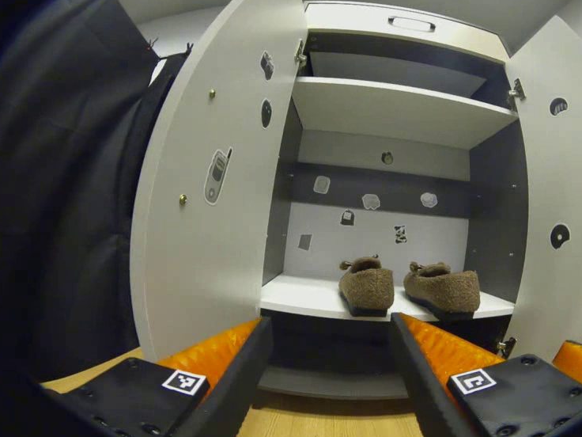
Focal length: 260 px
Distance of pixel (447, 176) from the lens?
roughly 59.5 cm
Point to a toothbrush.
not in this picture
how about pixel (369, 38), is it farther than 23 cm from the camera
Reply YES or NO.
YES
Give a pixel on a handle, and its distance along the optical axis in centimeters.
(410, 22), 37.0 cm
